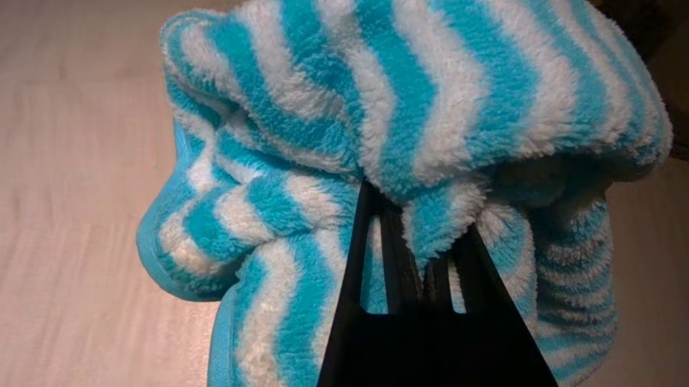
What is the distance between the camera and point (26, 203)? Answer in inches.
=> The depth is 13.4 in.
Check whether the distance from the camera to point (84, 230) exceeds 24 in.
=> No
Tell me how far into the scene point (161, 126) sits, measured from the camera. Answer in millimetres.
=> It's 369 mm away.
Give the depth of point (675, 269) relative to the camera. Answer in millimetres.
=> Point (675, 269) sits about 327 mm away.
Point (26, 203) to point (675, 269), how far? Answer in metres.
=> It comes to 0.504 m.
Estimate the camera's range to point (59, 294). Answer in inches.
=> About 12.4 in from the camera.
